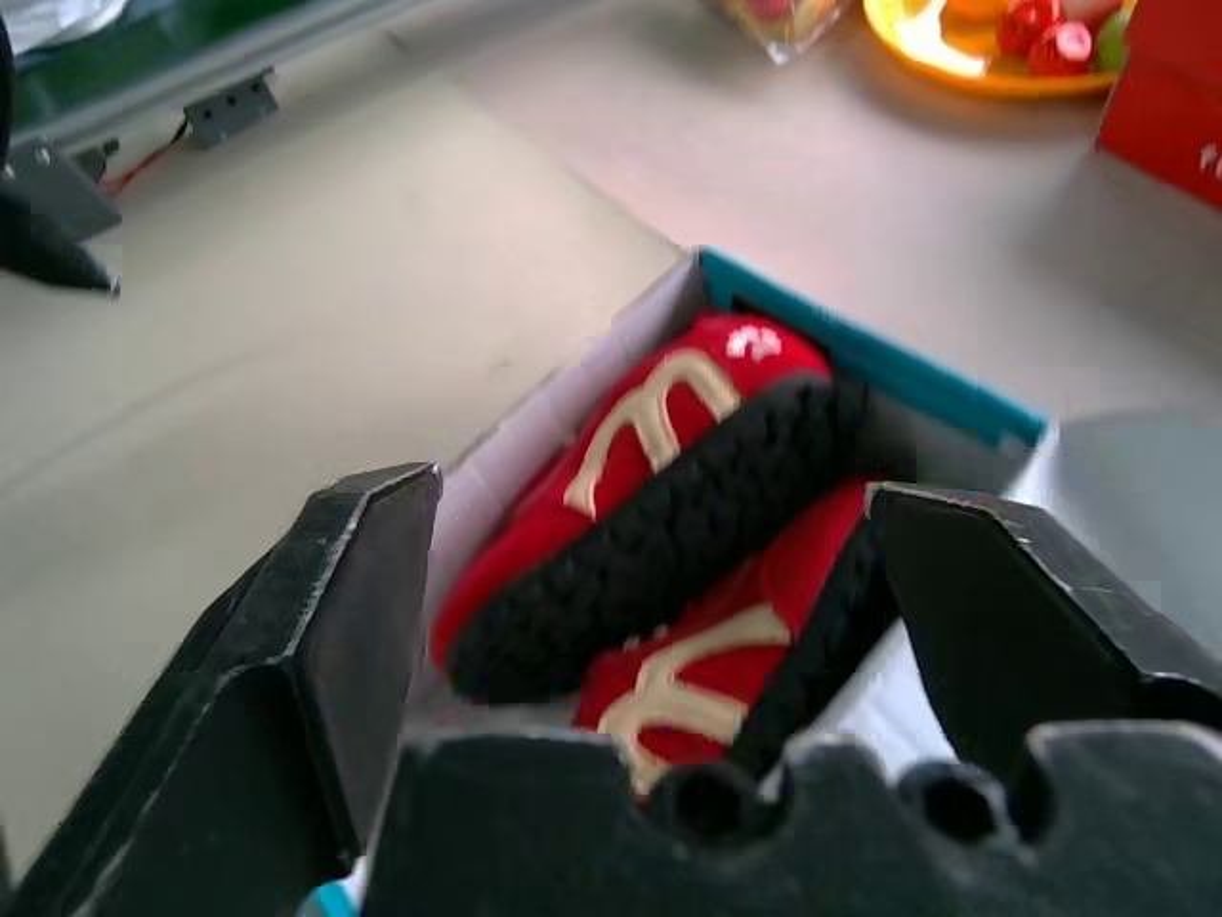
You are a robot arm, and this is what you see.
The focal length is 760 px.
* **the red shoe near (718, 438) max extent:** 0.156 m.
* **the red shoe near (718, 438) grip opening:** 0.066 m.
* **the red box near (1165, 109) camera depth:** 0.314 m.
